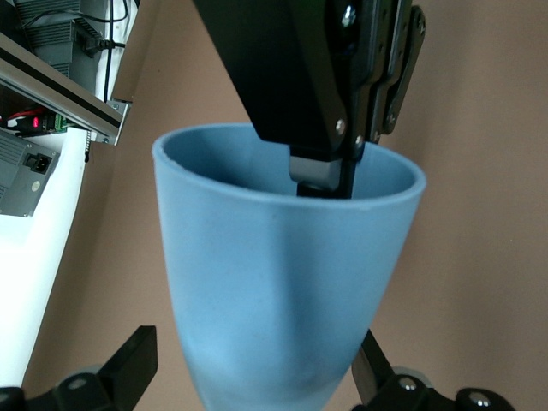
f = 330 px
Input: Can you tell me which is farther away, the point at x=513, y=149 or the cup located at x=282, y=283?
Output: The point at x=513, y=149.
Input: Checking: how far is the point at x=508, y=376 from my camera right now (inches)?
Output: 16.1 in.
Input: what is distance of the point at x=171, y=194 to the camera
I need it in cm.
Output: 10.1 cm.
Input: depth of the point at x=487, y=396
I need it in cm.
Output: 9.5 cm.
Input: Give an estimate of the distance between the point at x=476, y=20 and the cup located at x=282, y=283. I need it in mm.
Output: 566 mm.
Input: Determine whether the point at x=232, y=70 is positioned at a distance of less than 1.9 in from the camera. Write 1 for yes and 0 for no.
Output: 0
